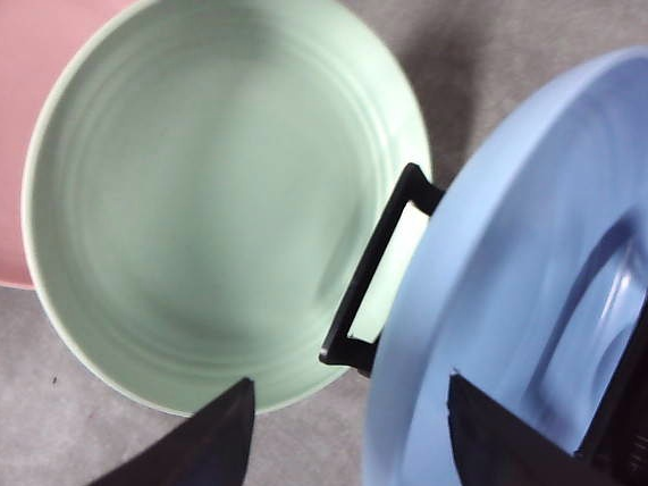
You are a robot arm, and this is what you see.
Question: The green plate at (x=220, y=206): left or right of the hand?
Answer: left

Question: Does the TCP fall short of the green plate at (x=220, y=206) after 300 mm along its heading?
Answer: no

